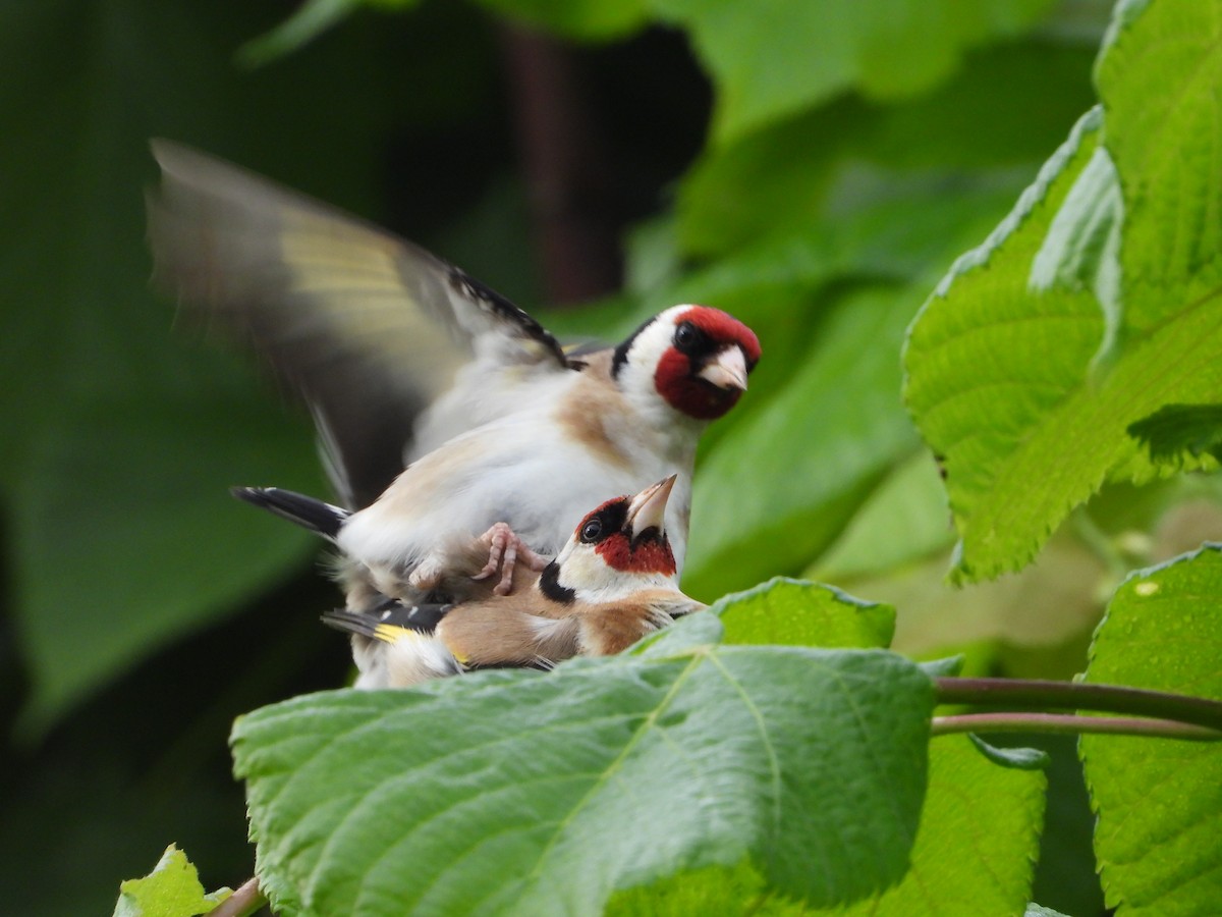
Need the closer of the goldfinch seen at 436,380 and the point at 1179,125 to the camera. Reply in plain English.

Of the goldfinch seen at 436,380 and the point at 1179,125, the camera is closer to the point at 1179,125.

Range to the point at 1021,442? Reply in plain English.

The distance from the camera to the point at 1021,442 is 47.0 centimetres.

Distance of the lower goldfinch seen at 539,611 from the lens? Reply in plain English.

Along the camera's viewing axis, the lower goldfinch seen at 539,611 is 44.8 centimetres out.

From this vantage point, how far off is the point at 382,542? Reply in plain English.

The point at 382,542 sits 48.3 centimetres from the camera.

Depth estimate for the point at 1075,484, please. Reply in plain English.

From where the picture was taken, the point at 1075,484 is about 45.7 centimetres away.

Can you estimate how far the goldfinch seen at 436,380 is from the lower goldfinch seen at 539,611? Reply in plain English.

distance from the lower goldfinch seen at 539,611 to the goldfinch seen at 436,380 is roughly 10.6 centimetres

how far is the point at 1021,442 from the point at 1179,125 in real life
Reply in plain English.

Taking depth into account, the point at 1179,125 and the point at 1021,442 are 9.1 centimetres apart.

